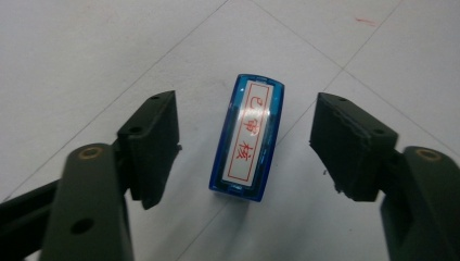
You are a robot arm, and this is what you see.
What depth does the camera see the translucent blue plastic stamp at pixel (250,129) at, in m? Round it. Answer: Estimated at 0.08 metres.
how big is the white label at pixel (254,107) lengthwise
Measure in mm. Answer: It comes to about 37 millimetres.
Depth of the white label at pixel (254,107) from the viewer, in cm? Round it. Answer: It's roughly 8 centimetres from the lens.
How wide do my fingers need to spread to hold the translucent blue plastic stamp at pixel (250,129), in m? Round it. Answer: Approximately 0.02 metres.
